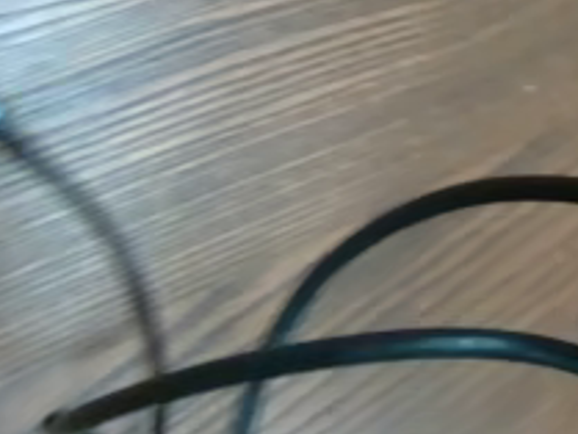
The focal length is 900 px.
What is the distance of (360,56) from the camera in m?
0.371

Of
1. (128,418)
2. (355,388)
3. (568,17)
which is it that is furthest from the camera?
(568,17)

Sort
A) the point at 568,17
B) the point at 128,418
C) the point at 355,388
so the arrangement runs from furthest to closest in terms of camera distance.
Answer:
the point at 568,17 > the point at 355,388 > the point at 128,418

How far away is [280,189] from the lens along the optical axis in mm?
360

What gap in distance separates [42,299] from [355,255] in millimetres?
121

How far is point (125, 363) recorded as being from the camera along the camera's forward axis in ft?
1.119

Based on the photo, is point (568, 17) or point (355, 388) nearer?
point (355, 388)

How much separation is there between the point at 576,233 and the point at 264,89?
161mm

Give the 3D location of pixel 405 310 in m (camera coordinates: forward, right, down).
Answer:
(0.380, 0.050, 0.040)

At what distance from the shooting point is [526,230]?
40.0 centimetres

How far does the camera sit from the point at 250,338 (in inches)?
14.07

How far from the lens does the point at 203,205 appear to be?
35.0 centimetres

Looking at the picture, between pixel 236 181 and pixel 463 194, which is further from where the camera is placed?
pixel 463 194

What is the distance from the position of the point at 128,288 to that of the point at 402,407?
0.126 m

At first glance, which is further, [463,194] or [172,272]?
[463,194]

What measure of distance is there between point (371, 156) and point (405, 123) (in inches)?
0.81

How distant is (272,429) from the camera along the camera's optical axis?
36.1 cm

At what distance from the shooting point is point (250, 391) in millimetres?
358

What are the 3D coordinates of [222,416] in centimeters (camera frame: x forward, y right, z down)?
(35.4, -2.5, 7.8)

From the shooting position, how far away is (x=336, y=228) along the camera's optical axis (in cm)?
36.8

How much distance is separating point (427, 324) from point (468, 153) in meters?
0.076

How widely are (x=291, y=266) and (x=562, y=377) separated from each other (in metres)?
0.146

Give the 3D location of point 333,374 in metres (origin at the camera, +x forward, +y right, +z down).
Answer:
(0.369, 0.019, 0.065)
